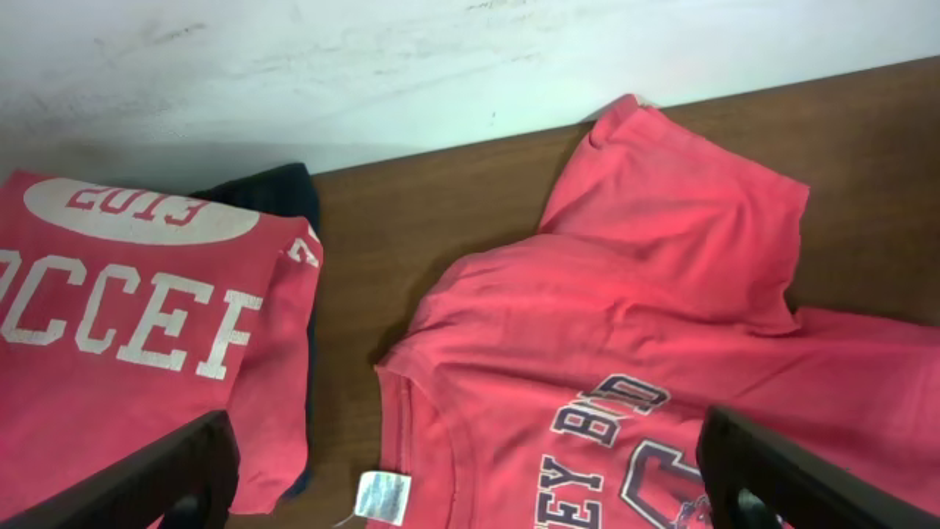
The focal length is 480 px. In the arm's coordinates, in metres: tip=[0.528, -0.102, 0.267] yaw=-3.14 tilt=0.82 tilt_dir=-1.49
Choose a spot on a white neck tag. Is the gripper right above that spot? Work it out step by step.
White neck tag: pixel (382, 494)
Spot straight below the gripper: (500, 442)
Offset right in the picture ≈ -0.085 m
Offset up in the picture ≈ -0.037 m
Picture right, in the arm's axes = (cos(yaw), sin(yaw)) = (cos(-3.14), sin(-3.14)) = (-1.000, -0.002)
Picture up, in the arm's axes = (-sin(yaw), cos(yaw)) = (0.002, -1.000)
Move = offset right × picture right + offset up × picture up = -0.085 × (-1.000, -0.002) + (-0.037) × (0.002, -1.000) = (0.085, 0.037) m
Goal = tip + move = (0.528, -0.102) + (0.085, 0.037) = (0.613, -0.065) m
Length of the move = √(0.085² + 0.037²) = 0.093 m
Lined up (within 0.02 m)? 0.093 ≥ 0.02, so no
